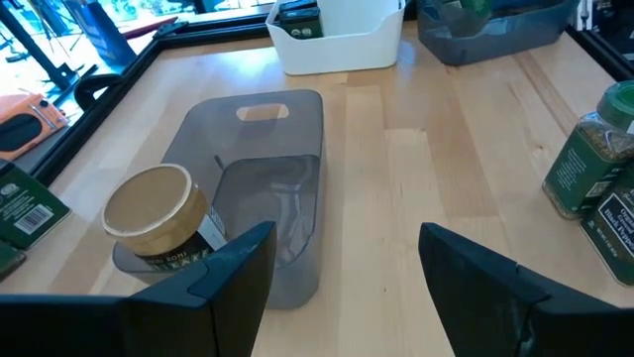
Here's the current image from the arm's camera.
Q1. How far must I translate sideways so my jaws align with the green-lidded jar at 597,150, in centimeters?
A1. Right 18.9 centimeters

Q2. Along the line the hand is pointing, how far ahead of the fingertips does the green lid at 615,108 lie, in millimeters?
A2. 119 millimeters

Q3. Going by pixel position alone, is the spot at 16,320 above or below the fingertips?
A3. Below

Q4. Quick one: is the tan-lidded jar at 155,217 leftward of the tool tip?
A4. Yes

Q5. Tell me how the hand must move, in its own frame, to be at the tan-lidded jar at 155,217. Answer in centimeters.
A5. Left 11.6 centimeters, down 3.6 centimeters and forward 8.7 centimeters

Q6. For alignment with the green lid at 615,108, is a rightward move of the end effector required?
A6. Yes

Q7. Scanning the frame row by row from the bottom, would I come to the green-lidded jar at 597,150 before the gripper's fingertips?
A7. No

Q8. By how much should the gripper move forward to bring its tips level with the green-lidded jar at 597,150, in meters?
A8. 0.126 meters

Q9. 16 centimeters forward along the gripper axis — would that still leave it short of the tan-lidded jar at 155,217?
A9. No

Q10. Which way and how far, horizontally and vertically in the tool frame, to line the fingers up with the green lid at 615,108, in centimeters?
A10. Right 18.6 centimeters and up 2.9 centimeters

